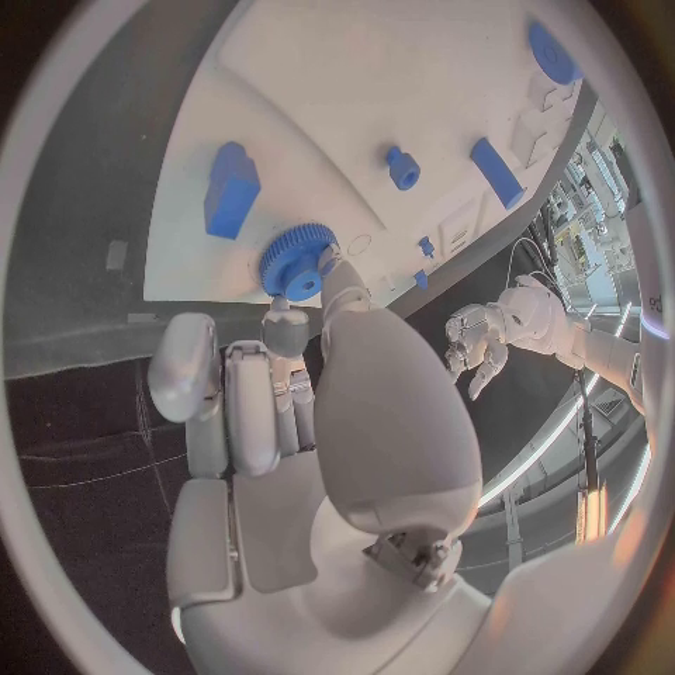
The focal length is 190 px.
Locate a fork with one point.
Can't see any fork
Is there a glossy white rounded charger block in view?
No
Find a blue block. Give the pixel, then the depth in meters.
column 232, row 190, 0.047 m
Let me know whether the spot at column 363, row 270 is farther from the camera than 0.14 m.
Yes
